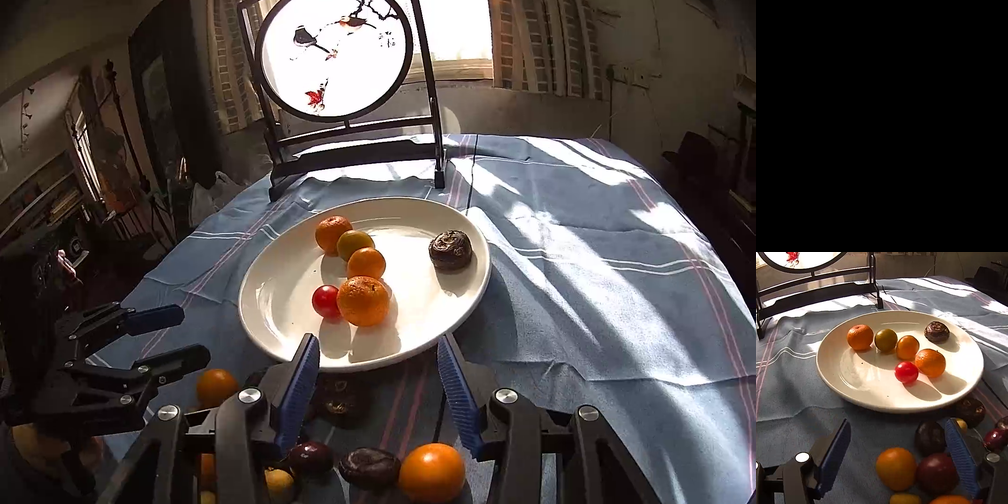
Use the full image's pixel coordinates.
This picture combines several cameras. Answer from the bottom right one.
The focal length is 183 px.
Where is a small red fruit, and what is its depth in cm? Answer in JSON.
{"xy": [906, 371], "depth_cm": 23.8}
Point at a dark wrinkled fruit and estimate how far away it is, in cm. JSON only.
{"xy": [937, 331], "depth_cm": 31.7}
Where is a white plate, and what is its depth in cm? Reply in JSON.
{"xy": [840, 371], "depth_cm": 26.3}
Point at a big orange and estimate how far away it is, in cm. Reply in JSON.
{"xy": [929, 362], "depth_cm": 23.7}
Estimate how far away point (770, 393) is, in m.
0.231
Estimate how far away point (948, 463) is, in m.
0.141
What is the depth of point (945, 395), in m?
0.236
